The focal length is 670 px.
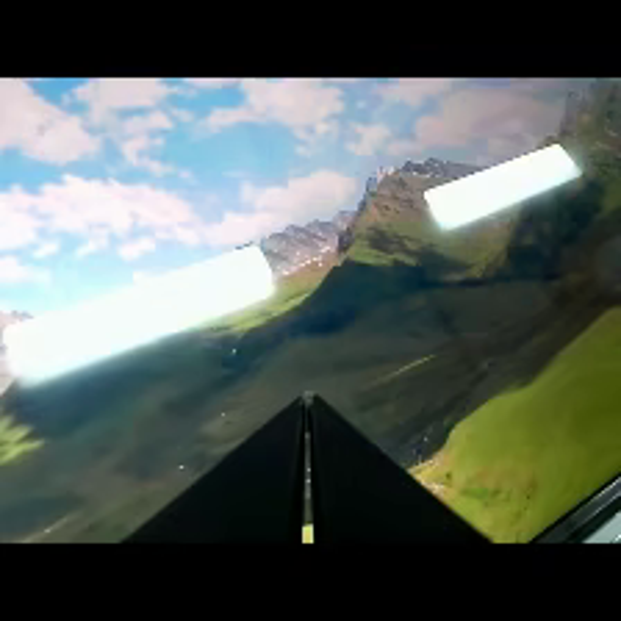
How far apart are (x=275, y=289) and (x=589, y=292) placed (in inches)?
14.43

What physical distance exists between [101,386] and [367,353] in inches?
9.53

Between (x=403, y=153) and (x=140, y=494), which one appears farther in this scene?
(x=403, y=153)

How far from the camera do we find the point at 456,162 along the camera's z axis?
29.60 inches

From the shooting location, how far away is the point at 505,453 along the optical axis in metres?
0.63

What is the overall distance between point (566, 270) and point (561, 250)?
24mm

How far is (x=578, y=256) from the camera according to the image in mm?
756

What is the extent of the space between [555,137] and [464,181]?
16.9cm

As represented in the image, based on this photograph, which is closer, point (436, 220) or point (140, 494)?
point (140, 494)

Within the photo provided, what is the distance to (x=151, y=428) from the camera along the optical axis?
1.766ft

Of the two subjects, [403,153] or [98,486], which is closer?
[98,486]

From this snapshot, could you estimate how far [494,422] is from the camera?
0.64 m

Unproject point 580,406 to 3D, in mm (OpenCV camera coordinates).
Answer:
(297, 87, 679)

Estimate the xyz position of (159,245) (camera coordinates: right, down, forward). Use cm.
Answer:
(-11.6, -6.8, 59.3)

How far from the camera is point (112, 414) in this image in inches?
20.98

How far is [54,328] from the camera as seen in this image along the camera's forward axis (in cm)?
54.1

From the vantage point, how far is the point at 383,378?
0.62 metres

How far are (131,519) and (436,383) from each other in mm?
304

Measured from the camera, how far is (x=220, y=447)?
55.0 cm

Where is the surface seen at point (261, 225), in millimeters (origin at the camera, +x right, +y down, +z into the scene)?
(-26, -91, 636)

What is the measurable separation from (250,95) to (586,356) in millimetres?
446
